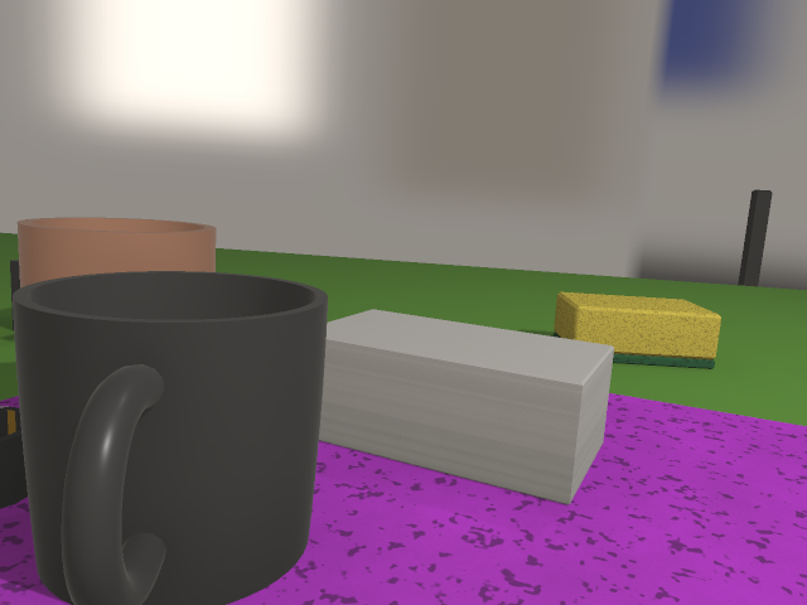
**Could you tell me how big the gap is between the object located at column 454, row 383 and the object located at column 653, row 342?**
0.14 m

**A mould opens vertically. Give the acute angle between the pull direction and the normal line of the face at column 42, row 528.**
86°

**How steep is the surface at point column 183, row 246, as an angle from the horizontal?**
90°

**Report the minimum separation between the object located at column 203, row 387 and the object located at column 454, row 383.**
0.04 m

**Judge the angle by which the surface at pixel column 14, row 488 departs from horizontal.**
90°

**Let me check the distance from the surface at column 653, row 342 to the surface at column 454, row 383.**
0.24 m

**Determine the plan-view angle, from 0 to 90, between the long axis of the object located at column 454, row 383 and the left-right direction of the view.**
26°

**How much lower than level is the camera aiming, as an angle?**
10°

